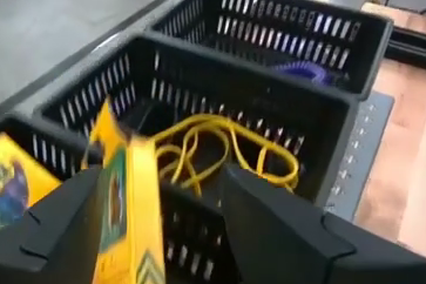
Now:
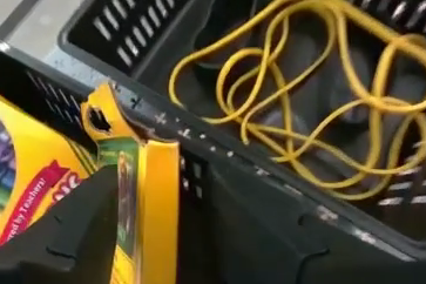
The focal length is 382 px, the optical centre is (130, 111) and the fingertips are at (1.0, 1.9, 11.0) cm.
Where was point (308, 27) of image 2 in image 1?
[211, 143]
